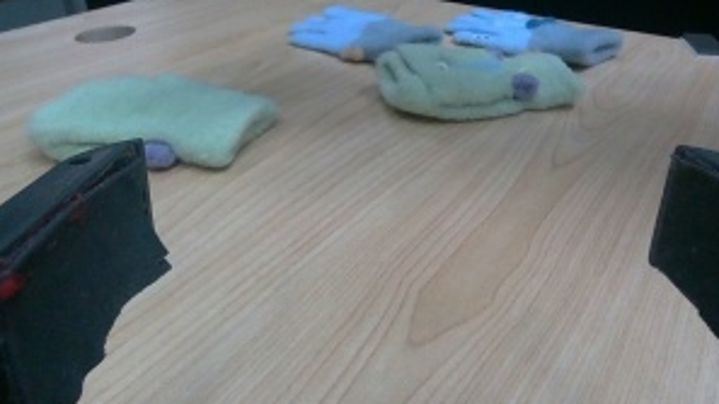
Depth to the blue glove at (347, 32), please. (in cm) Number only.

41.1

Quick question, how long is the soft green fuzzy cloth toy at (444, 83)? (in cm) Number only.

11.9

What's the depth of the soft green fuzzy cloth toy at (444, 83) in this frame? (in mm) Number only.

287

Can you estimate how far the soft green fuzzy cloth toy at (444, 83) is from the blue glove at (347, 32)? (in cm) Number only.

14.6

